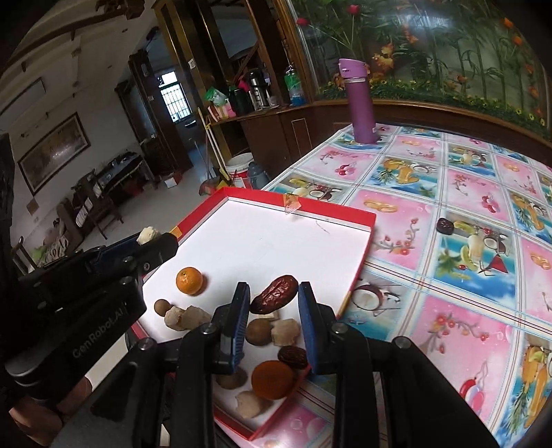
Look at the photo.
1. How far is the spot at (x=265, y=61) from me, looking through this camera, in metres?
Measured from the camera, the spot at (x=265, y=61) is 1.183 metres away.
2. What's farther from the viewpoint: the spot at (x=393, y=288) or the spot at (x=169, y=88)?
Given the spot at (x=393, y=288) and the spot at (x=169, y=88), the farther one from the lens is the spot at (x=169, y=88).
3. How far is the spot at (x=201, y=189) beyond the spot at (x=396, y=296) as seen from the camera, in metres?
The range offset of the spot at (x=201, y=189) beyond the spot at (x=396, y=296) is 2.132 metres.
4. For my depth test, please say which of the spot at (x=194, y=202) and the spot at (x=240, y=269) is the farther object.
For the spot at (x=194, y=202) versus the spot at (x=240, y=269), the deeper object is the spot at (x=194, y=202).
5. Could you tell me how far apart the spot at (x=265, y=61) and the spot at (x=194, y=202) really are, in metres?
Between the spot at (x=265, y=61) and the spot at (x=194, y=202), the distance is 1.652 metres.
